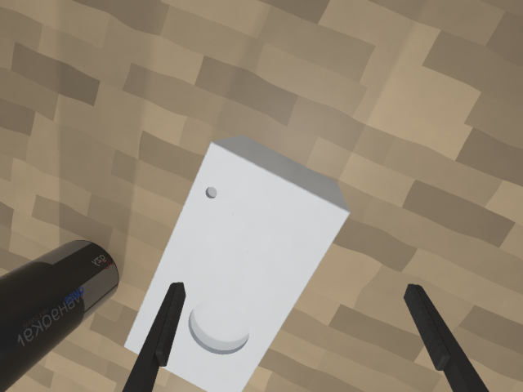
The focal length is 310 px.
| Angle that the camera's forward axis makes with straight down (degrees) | 16° |
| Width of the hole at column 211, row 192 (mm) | 5 millimetres |
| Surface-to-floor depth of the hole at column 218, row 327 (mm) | 3 millimetres |
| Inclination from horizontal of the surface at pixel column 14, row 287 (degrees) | 90° |
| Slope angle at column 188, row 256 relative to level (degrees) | 0° |
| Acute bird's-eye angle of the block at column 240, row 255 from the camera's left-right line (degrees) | 64° |
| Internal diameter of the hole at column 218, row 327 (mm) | 32 millimetres |
